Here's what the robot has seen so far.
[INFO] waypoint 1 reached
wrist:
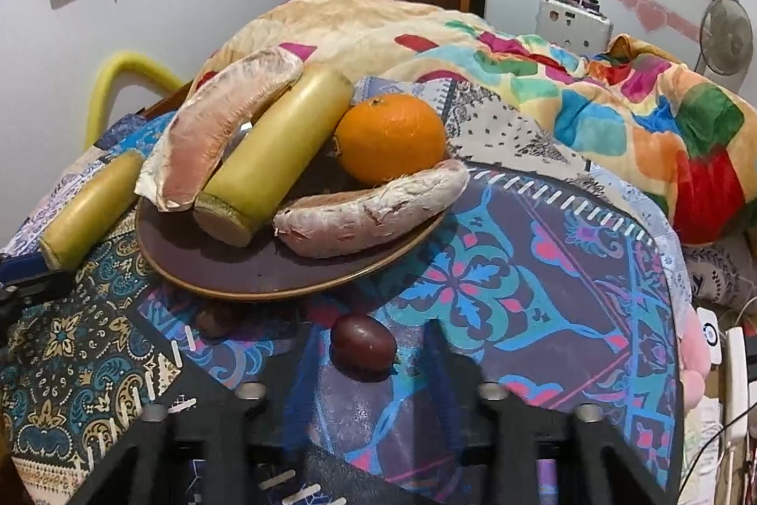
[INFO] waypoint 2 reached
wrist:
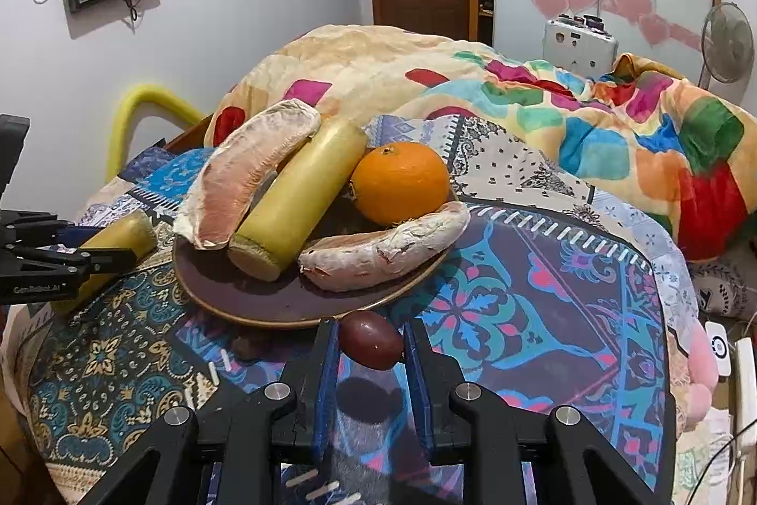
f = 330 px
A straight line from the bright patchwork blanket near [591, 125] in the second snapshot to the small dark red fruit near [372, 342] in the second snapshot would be 53 centimetres long.
